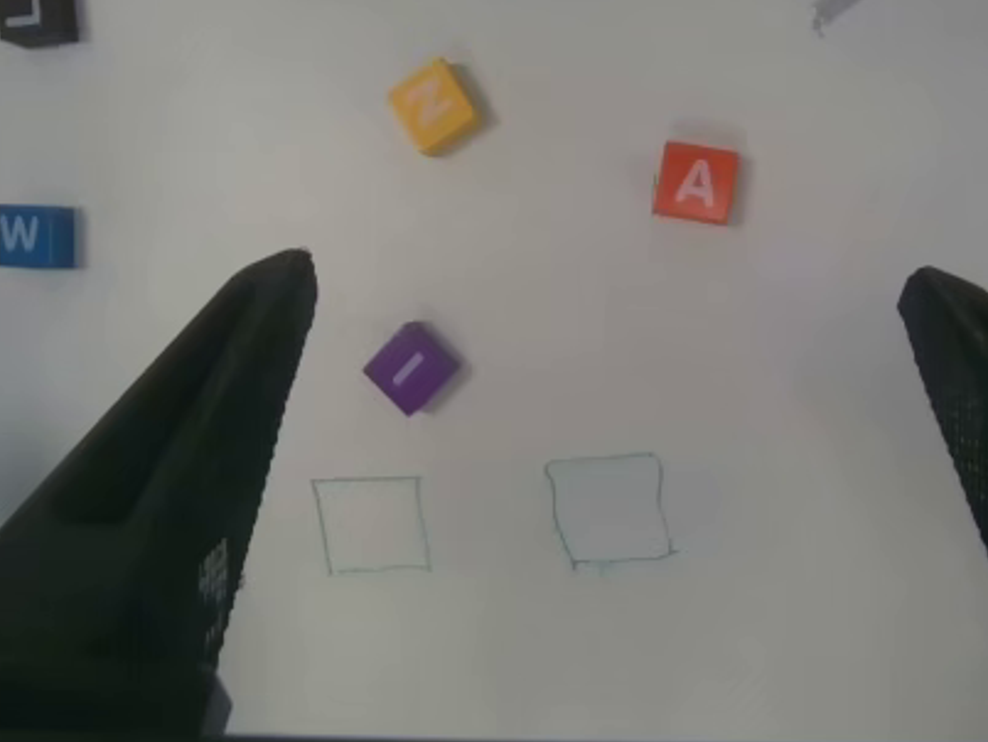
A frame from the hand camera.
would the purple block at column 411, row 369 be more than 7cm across no
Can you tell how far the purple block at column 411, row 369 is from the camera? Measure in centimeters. 34.4cm
